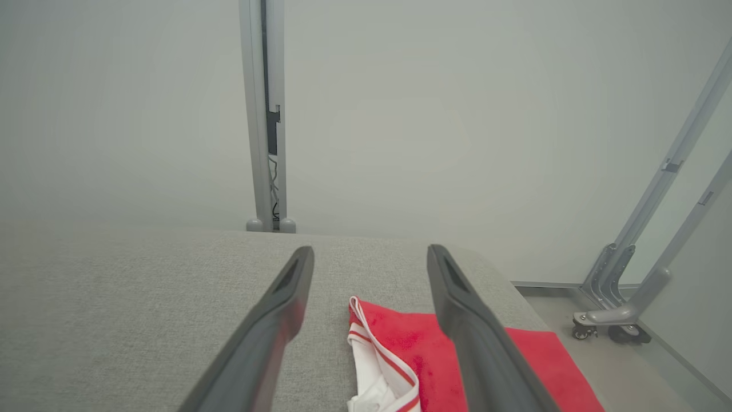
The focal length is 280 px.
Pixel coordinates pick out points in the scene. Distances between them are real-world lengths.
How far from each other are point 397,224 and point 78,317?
2.048 ft

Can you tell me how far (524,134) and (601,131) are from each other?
0.20 meters

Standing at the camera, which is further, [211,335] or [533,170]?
[533,170]

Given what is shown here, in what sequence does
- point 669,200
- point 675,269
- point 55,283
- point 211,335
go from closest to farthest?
1. point 211,335
2. point 55,283
3. point 675,269
4. point 669,200

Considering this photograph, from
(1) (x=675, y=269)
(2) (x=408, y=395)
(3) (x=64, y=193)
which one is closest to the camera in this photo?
(2) (x=408, y=395)

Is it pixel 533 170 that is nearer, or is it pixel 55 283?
pixel 55 283

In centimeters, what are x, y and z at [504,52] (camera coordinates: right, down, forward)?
(28.9, -36.1, 56.9)

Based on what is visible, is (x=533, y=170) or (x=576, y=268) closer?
(x=533, y=170)

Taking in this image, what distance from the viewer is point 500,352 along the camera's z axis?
0.07 m

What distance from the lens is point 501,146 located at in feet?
2.19

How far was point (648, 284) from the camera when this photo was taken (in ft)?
2.39

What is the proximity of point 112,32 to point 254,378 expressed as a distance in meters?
0.72

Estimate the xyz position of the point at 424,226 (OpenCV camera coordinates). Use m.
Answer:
(0.163, -0.005, 0.762)

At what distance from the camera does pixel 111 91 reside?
1.752 feet

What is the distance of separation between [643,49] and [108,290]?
102.0 cm

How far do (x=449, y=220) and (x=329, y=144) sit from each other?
37.1 cm

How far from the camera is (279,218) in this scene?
2.373 ft

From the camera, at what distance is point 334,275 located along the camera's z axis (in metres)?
0.33

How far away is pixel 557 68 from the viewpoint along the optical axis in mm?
592

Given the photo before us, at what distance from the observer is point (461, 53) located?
1.853 feet

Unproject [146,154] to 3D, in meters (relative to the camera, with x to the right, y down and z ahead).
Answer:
(-0.469, -0.157, 0.598)

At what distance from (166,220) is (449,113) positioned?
70.6cm

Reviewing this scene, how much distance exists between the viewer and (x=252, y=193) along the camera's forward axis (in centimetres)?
67.0
